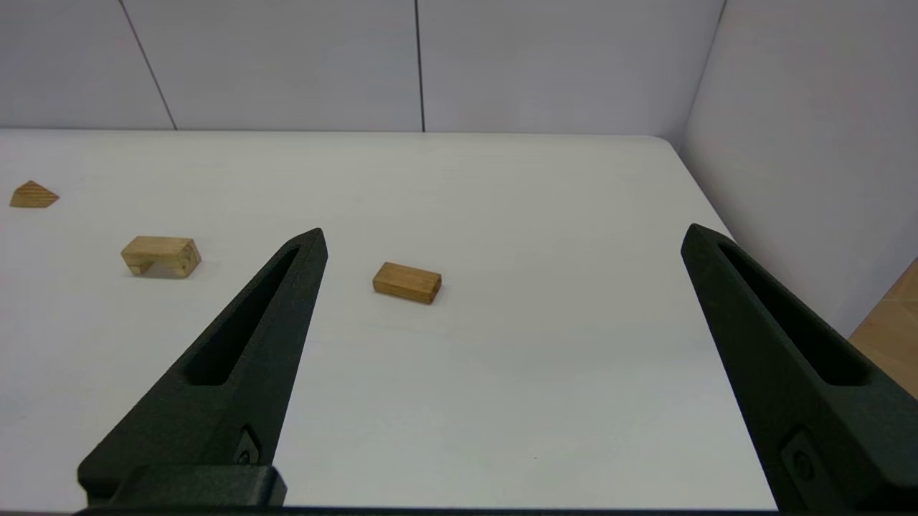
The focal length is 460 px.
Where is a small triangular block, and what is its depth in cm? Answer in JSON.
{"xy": [33, 196], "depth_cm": 53.3}
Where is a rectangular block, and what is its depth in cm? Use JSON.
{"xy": [406, 282], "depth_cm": 40.6}
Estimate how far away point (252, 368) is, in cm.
8.1
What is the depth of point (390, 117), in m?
0.668
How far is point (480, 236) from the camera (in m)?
0.481
